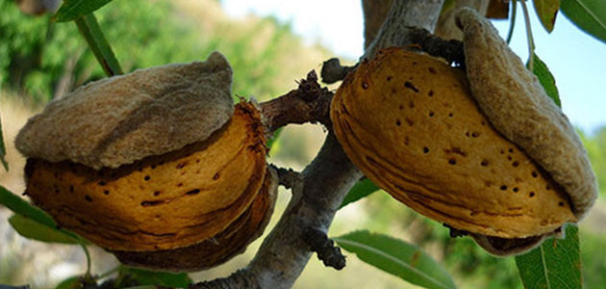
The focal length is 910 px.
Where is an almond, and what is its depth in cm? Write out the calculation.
Pixel: (155, 165)
Edges: (16, 144), (274, 182)
Span in pixels = √((274 - 16)² + (182 - 144)²) = 261 px
Physical span ≈ 3.8 cm
Distance = focal length × physical span / span in pixels = 910 × 3.8 / 261 = 13.2 cm
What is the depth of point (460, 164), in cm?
12.8
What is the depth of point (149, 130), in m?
0.130
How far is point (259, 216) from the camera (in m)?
0.147
